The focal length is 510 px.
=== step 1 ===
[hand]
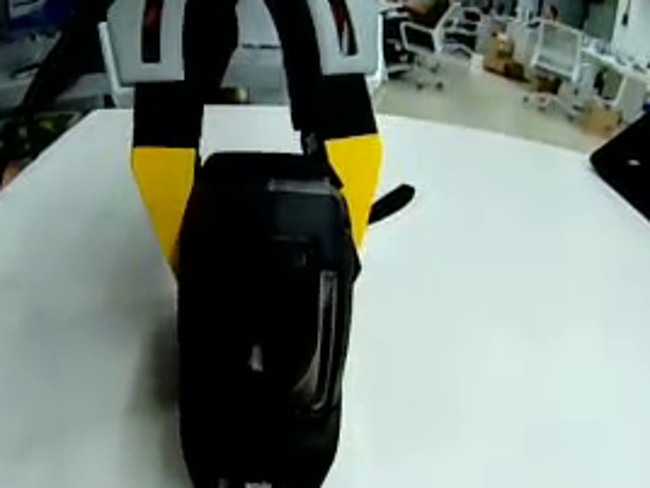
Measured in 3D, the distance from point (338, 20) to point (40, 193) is 0.256 metres.
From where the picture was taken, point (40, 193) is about 0.320 metres away.
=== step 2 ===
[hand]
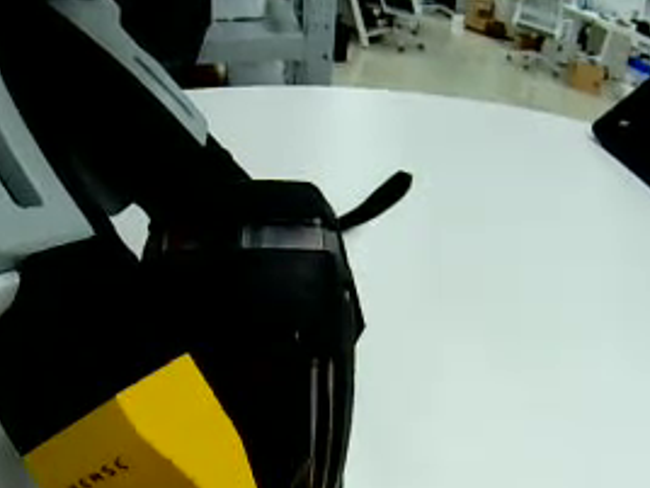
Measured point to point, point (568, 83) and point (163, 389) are 4.339 metres apart.
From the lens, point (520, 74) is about 3.668 metres away.
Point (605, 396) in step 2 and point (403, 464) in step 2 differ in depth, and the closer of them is point (403, 464) in step 2.
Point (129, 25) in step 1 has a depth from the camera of 0.153 metres.
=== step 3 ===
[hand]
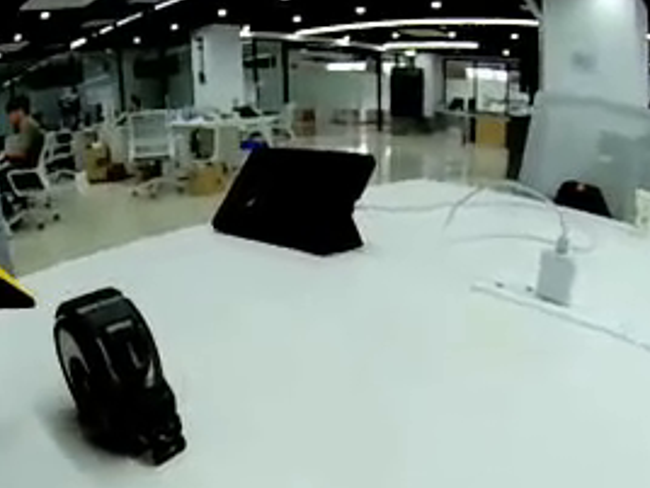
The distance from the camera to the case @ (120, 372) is 0.264 metres.
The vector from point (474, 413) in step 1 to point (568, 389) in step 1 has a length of 0.055 metres.
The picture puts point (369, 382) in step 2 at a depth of 0.186 metres.
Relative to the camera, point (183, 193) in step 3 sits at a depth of 4.315 metres.
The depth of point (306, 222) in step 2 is 0.115 metres.
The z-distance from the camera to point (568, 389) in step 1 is 0.208 metres.
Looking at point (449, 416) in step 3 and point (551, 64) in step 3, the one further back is point (551, 64) in step 3.
